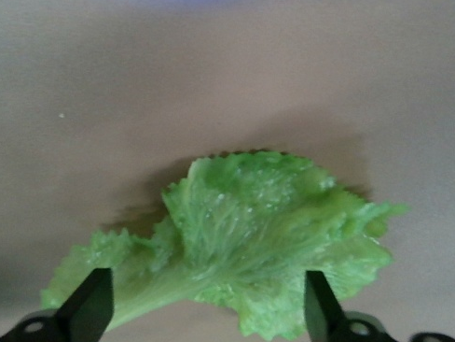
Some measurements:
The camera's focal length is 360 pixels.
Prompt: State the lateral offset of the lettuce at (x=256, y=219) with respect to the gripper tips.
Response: Right: 0.020 meters

